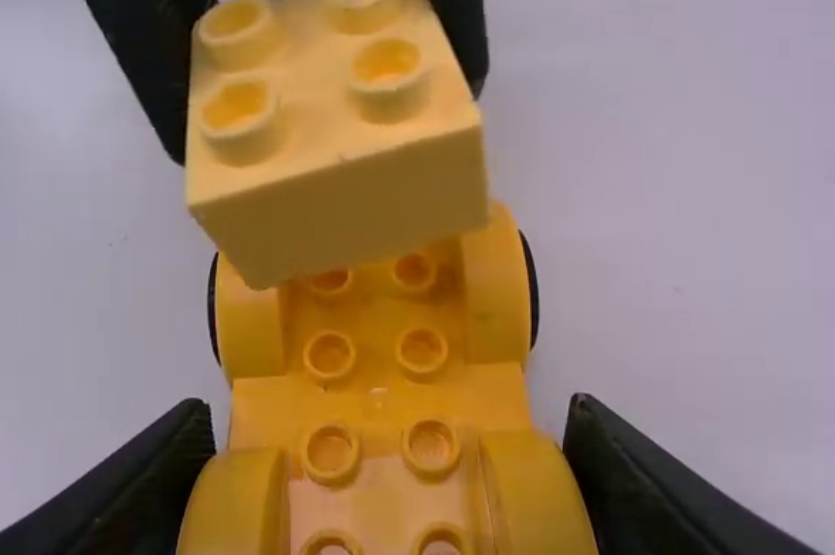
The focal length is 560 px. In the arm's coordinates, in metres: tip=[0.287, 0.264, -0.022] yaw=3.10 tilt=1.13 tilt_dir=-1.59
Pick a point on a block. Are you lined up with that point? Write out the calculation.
Block: pixel (335, 126)
Spot straight below the gripper: (387, 428)
Error right in the picture: about -0.003 m
Error up in the picture: about 0.016 m
Picture right, in the arm's axes = (cos(yaw), sin(yaw)) = (cos(3.10), sin(3.10)) = (-0.999, 0.042)
Picture up, in the arm's axes = (-sin(yaw), cos(yaw)) = (-0.042, -0.999)
Move = error right * picture right + error up * picture up = -0.003 * (-0.999, 0.042) + 0.016 * (-0.042, -0.999) = (0.002, -0.016) m
New position = tip + move = (0.287, 0.264) + (0.002, -0.016) = (0.289, 0.248) m
Distance to move = sqrt(0.002^2 + (-0.016)^2) = 0.016 m
Lined up (within 0.02 m)? 0.016 < 0.02, so yes
